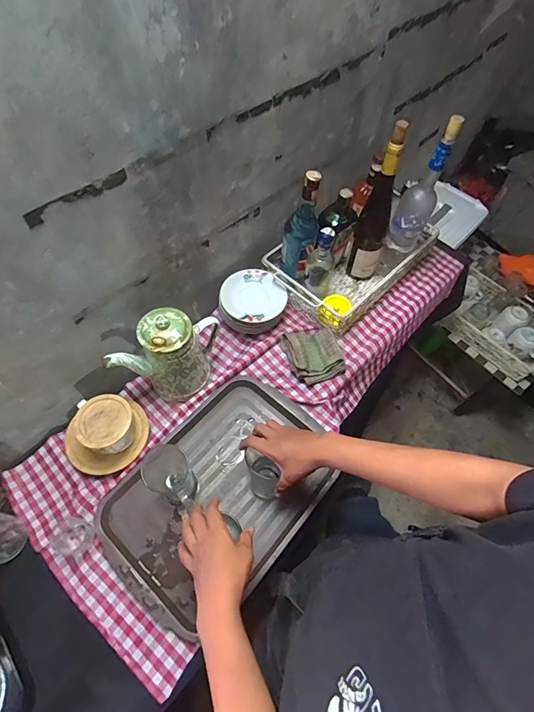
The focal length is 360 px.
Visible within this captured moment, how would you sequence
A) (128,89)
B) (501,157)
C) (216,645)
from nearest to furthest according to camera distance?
(216,645) < (128,89) < (501,157)

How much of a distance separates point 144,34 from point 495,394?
1.789 m

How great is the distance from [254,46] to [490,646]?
71.4cm

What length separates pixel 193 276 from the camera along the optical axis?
0.774 m

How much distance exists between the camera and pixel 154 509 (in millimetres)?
684

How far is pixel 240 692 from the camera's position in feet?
1.196

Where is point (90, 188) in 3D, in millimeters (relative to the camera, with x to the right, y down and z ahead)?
(-239, -226, 492)

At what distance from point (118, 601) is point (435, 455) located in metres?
0.569

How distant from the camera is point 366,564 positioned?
1.215ft

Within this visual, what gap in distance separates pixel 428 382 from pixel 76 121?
1704 mm

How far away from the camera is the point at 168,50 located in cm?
45.4

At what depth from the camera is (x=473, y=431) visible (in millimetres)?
1610

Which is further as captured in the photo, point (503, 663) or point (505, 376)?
point (505, 376)

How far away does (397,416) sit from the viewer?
1593 mm

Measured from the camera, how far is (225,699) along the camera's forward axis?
1.196ft

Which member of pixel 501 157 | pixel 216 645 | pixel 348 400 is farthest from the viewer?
pixel 501 157

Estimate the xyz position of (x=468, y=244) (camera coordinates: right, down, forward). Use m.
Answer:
(0.883, -0.490, 1.595)

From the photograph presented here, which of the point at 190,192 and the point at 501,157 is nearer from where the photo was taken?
the point at 190,192

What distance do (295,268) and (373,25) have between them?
0.468m

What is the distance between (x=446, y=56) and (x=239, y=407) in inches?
43.78

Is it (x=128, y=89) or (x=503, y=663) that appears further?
(x=128, y=89)

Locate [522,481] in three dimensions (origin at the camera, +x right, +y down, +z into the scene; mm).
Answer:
(255, 126, 364)

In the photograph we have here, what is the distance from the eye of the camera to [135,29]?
41.5 centimetres
